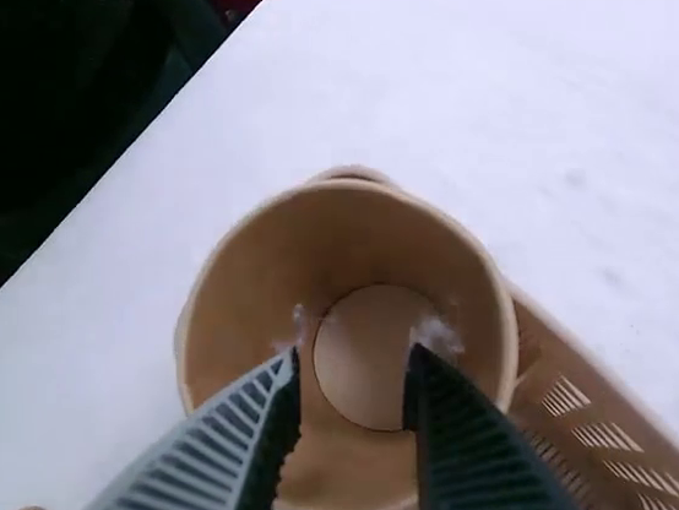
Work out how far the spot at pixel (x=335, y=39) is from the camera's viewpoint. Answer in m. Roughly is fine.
Roughly 0.37 m from the viewpoint.

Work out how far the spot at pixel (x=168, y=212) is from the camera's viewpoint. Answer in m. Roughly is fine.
Roughly 0.37 m from the viewpoint.

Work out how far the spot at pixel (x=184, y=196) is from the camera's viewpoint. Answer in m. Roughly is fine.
Roughly 0.37 m from the viewpoint.

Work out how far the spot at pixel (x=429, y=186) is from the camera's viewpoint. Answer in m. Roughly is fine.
Roughly 0.32 m from the viewpoint.

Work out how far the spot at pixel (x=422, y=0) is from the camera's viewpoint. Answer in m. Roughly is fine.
Roughly 0.36 m from the viewpoint.

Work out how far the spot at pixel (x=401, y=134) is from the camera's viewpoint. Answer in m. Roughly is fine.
Roughly 0.33 m from the viewpoint.

